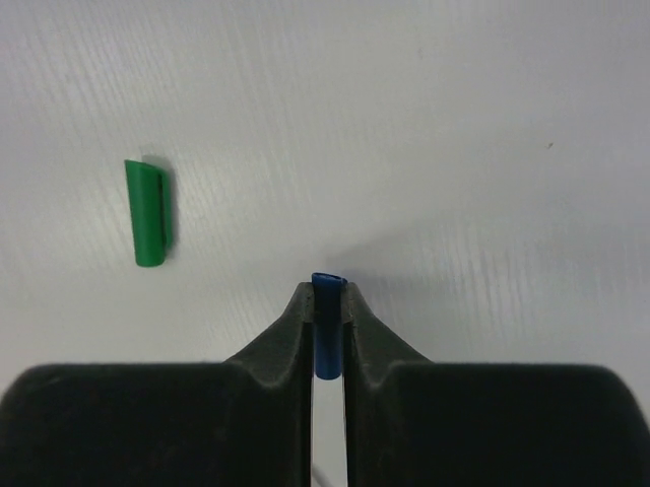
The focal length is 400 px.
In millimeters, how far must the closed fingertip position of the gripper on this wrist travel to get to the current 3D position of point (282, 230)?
32

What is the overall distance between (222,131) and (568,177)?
0.134m

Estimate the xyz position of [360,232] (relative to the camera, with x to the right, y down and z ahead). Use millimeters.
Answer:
(11, -7, 161)

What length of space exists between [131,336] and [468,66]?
0.177 meters

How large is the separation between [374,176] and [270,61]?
5.7cm

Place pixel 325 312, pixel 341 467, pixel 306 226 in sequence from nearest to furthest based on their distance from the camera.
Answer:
pixel 325 312
pixel 306 226
pixel 341 467

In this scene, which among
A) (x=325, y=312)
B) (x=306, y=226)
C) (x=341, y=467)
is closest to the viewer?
(x=325, y=312)

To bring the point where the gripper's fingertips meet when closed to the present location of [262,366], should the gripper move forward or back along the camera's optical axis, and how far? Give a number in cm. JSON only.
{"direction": "back", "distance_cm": 7.5}

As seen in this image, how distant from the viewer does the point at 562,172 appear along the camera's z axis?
0.499ft

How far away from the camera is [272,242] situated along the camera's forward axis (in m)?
0.163

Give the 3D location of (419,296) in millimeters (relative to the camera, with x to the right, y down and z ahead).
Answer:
(37, 20, 167)

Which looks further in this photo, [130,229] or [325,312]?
[130,229]

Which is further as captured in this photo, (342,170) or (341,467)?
(341,467)

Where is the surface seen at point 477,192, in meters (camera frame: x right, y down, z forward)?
(0.057, -0.022, 0.155)

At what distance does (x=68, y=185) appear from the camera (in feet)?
0.525

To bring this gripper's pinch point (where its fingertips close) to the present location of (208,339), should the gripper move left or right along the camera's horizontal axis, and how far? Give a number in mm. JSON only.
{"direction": "left", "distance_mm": 53}

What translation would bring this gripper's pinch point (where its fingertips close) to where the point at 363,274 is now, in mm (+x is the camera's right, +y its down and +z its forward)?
(14, -5, 16)

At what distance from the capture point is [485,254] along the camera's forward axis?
161 millimetres

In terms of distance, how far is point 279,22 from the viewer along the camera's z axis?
14.2 centimetres

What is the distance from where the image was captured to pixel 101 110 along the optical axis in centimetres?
15.2

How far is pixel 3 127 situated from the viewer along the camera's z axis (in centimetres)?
15.5

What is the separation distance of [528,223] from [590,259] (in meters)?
0.031

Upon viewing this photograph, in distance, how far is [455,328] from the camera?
0.170m

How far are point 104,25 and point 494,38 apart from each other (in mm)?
142

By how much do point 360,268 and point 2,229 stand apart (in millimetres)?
151

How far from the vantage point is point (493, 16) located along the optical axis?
139 millimetres
